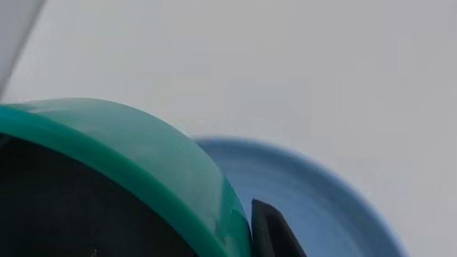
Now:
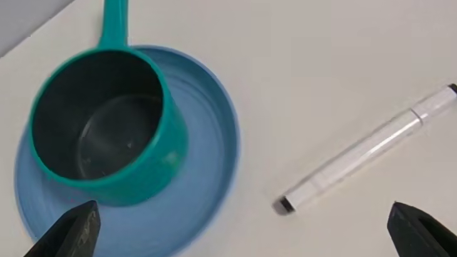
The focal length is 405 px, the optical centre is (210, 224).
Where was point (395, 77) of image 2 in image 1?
out of view
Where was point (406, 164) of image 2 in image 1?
out of view
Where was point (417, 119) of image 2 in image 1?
out of view
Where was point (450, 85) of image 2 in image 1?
out of view
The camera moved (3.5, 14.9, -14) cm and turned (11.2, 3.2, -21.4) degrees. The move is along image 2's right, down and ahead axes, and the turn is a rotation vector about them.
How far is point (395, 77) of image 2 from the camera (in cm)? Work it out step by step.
In image 1: out of view, so can't triangulate
Depth by eye: about 31.7 cm
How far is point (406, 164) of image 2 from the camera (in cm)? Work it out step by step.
In image 1: out of view, so can't triangulate
Depth by eye: about 30.0 cm
